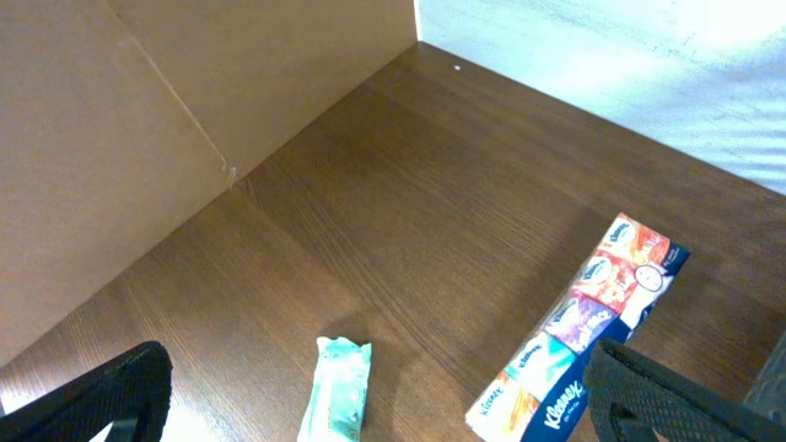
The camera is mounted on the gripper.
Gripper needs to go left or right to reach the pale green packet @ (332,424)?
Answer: Left.
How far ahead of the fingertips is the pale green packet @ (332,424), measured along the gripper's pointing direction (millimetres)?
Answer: Roughly 175 millimetres.
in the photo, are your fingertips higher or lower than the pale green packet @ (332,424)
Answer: Higher.
